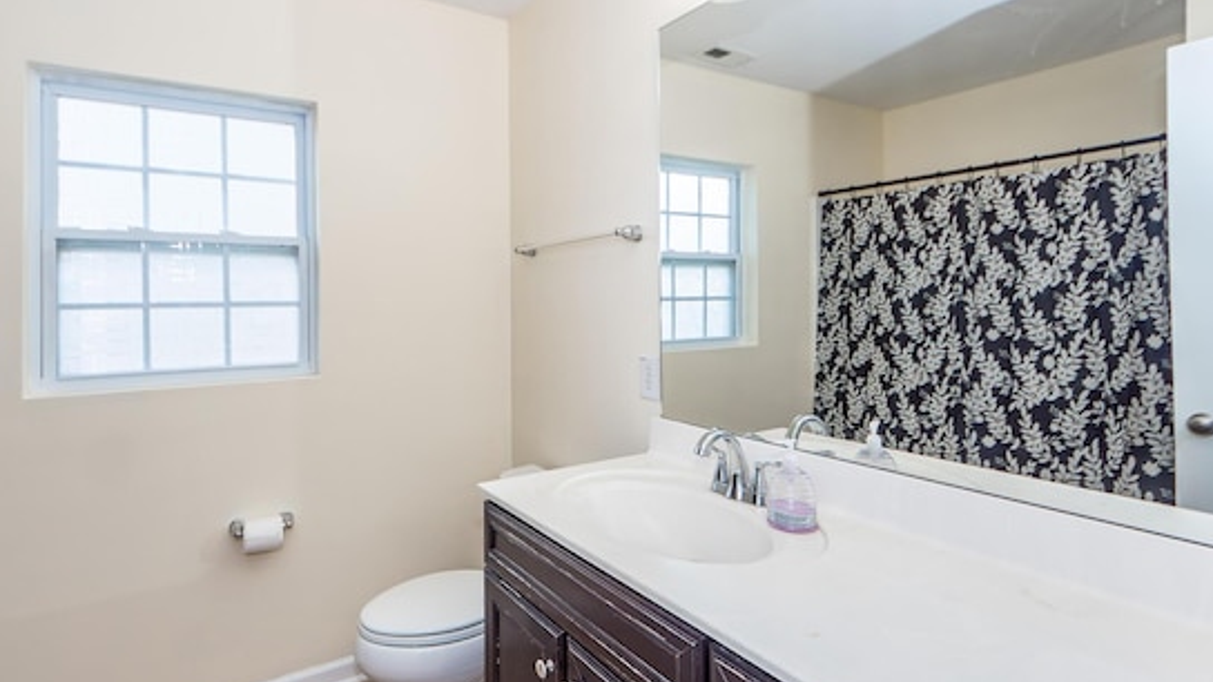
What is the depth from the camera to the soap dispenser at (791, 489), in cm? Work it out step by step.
Edge pixels: (787, 455), (798, 534)
Actual span parallel to the image plane ≈ 15.9 cm
Span in the image = √((798 − 787)² + (534 − 455)²) = 80 px
Focal length ≈ 640 px
Distance = focal length × actual span ÷ span in the image = 640 × 15.9 ÷ 80 = 127.2 cm
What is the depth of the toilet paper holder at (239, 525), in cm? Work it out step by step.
Edge pixels: (227, 530), (294, 520)
Actual span parallel to the image plane ≈ 21.6 cm
Span in the image = √((294 − 227)² + (530 − 520)²) = 68 px
Distance = focal length × actual span ÷ span in the image = 640 × 21.6 ÷ 68 = 203.3 cm
